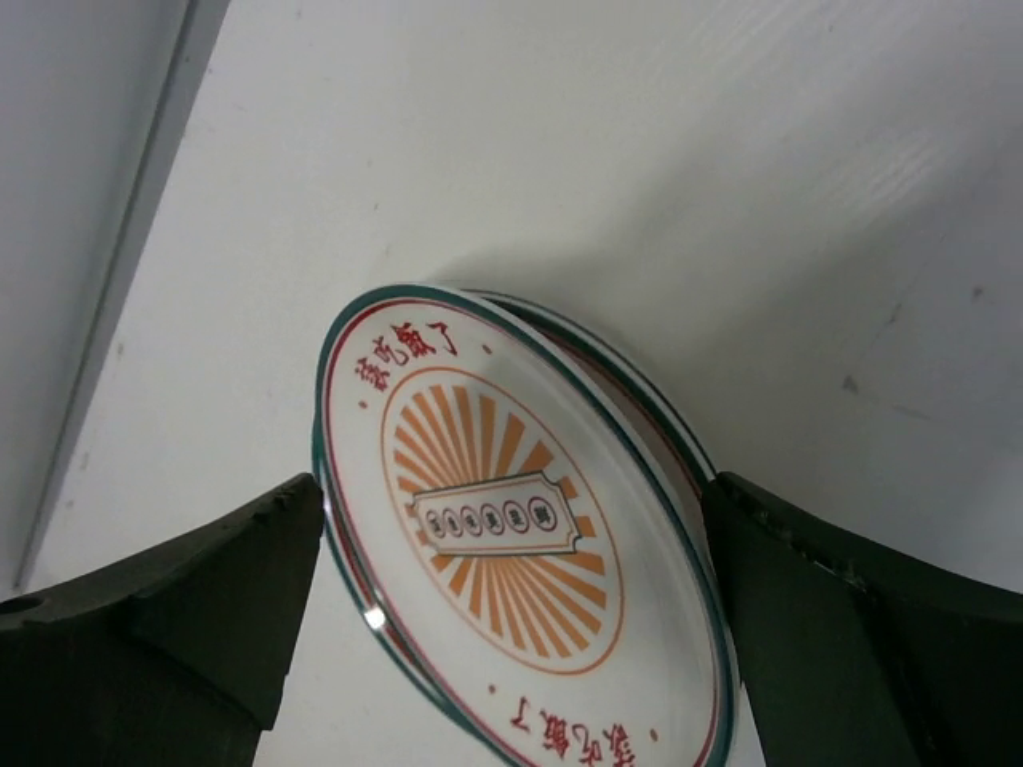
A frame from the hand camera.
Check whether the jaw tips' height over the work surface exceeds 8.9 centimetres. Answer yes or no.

No

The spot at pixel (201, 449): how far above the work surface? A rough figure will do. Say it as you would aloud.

Zero centimetres

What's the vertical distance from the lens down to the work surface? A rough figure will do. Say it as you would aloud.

Seventeen centimetres

